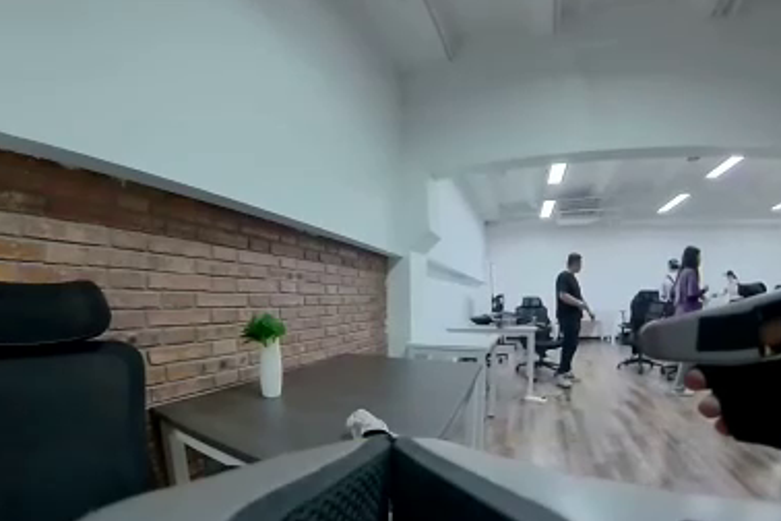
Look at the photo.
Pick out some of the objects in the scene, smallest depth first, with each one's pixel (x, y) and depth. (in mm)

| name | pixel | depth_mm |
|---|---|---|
| green plant | [265, 329] | 963 |
| white vase | [271, 371] | 1004 |
| white table | [453, 346] | 2178 |
| black office chair | [645, 307] | 3803 |
| black office chair | [532, 311] | 3997 |

